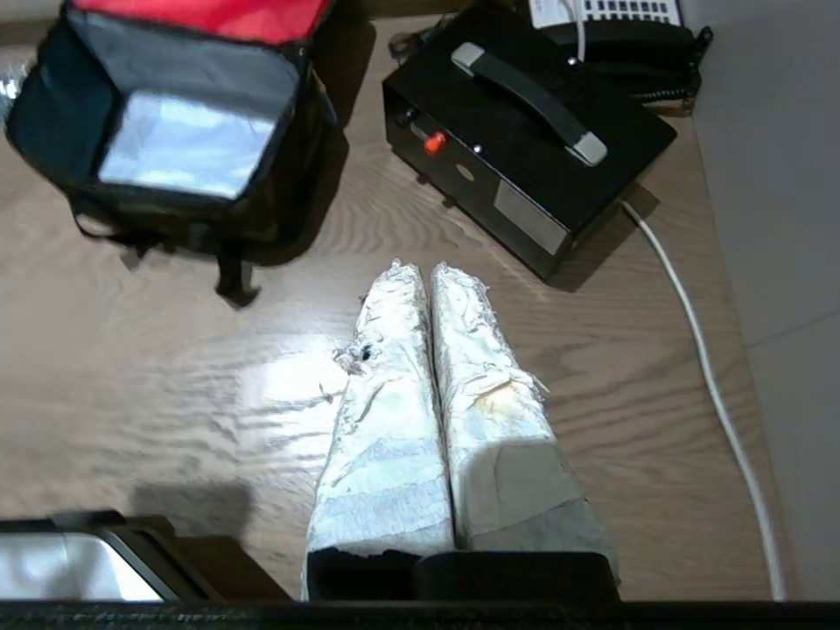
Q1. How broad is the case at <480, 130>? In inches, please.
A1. 11.2

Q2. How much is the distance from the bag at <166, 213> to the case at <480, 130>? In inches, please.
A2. 14.0

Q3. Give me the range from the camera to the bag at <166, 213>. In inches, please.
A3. 24.4

